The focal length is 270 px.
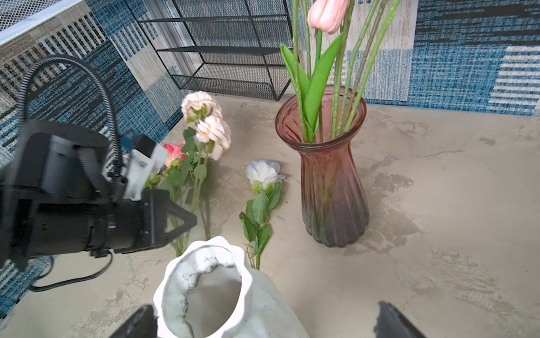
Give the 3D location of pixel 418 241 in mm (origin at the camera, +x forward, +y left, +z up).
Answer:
(393, -217, -99)

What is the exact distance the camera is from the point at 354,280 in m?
0.384

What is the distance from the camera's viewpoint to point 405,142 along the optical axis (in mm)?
513

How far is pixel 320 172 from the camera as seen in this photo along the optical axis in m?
0.322

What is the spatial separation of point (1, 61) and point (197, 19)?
40.3 centimetres

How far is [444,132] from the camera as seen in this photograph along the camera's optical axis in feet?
1.658

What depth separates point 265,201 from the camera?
465 millimetres

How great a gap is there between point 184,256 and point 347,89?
230 mm

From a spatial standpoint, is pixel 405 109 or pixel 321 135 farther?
pixel 405 109

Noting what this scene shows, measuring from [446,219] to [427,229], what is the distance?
0.032m

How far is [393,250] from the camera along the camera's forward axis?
0.395 m

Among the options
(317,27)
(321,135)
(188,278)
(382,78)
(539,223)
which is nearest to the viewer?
(188,278)

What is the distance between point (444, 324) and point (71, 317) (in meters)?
0.586

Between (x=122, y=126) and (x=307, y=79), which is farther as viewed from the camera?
(x=122, y=126)

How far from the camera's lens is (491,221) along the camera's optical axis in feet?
1.262

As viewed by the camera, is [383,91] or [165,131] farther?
[165,131]

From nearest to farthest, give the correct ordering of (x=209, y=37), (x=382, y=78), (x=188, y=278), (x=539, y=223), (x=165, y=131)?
(x=188, y=278), (x=539, y=223), (x=382, y=78), (x=209, y=37), (x=165, y=131)

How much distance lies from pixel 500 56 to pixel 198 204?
60.8 centimetres

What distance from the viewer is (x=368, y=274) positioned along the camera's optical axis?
38.4cm

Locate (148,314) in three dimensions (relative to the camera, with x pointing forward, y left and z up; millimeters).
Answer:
(89, 41, -46)

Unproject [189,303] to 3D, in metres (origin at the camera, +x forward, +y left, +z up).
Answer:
(0.200, 0.061, -0.095)

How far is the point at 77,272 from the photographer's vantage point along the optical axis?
1.748ft

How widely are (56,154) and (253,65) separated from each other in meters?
0.551
